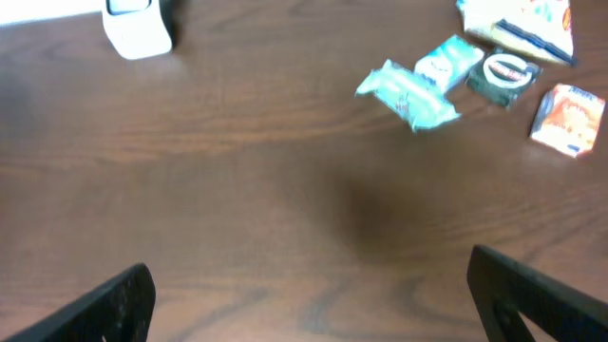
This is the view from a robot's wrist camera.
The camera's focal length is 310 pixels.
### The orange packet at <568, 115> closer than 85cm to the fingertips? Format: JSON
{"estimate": true}

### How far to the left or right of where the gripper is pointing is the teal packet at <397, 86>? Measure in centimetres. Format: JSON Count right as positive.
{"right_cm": 11.3}

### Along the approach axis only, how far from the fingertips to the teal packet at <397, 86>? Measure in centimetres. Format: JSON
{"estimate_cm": 30.4}

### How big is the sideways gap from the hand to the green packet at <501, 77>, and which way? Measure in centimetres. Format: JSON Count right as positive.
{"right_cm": 24.3}

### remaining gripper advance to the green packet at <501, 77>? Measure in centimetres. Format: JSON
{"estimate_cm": 31.9}

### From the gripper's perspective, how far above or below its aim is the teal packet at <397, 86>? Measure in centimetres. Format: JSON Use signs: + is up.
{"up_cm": 0.9}

